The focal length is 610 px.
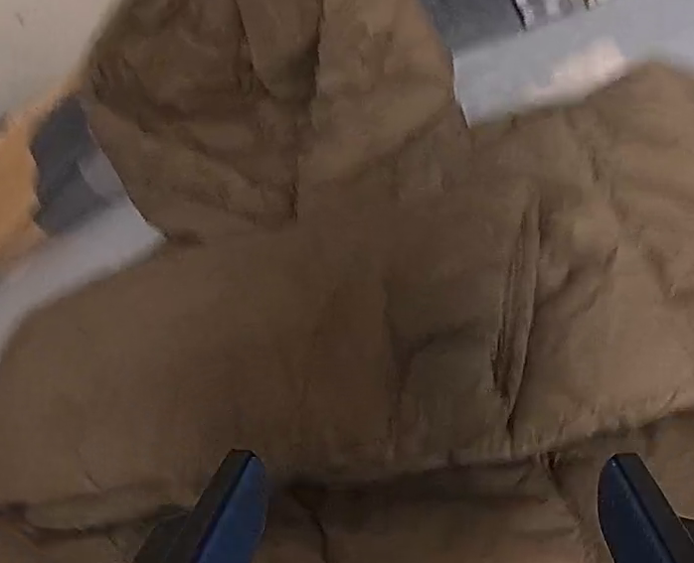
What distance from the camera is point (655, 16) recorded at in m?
0.421

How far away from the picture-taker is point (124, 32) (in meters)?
0.426

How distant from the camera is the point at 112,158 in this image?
0.442 meters

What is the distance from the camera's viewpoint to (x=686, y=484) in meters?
0.156

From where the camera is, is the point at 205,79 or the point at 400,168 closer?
the point at 400,168

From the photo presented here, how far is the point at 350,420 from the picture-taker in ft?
0.659

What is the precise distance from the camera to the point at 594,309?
7.61 inches

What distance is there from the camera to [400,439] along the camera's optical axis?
0.190 m

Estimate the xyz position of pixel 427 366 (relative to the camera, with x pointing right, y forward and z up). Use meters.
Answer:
(0.026, 0.197, -0.028)

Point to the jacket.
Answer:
(441, 310)

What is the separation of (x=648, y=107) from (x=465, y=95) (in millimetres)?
233

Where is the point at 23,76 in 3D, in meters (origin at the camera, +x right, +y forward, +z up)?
(-0.656, 1.041, 0.402)

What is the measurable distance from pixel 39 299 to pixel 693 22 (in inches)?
26.71

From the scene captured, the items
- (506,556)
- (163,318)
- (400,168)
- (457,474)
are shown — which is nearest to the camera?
(506,556)

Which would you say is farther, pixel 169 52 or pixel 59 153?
pixel 59 153

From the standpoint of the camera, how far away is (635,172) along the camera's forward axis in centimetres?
22.7

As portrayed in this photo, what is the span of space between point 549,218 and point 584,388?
0.237ft

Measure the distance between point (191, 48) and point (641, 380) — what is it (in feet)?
1.343
